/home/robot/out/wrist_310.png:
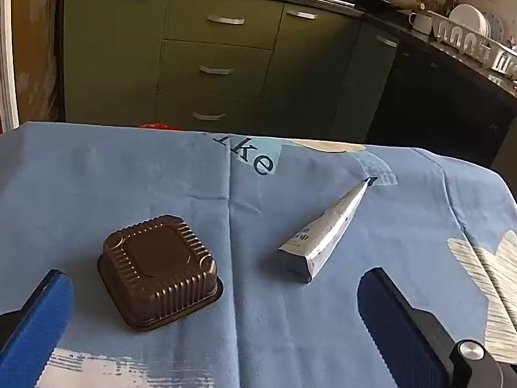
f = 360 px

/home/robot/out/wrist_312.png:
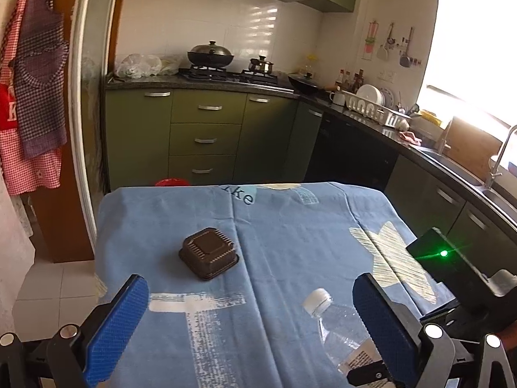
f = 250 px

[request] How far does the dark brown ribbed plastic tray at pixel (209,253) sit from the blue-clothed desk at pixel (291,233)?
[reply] around 6.7 inches
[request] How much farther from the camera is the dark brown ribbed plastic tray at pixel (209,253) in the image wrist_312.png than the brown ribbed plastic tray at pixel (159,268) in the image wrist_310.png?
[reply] 4.7 inches
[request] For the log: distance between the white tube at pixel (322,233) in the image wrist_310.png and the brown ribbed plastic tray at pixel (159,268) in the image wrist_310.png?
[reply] around 5.0 inches
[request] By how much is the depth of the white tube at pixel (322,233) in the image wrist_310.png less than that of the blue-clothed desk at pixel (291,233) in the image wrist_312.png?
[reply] 7.0 inches
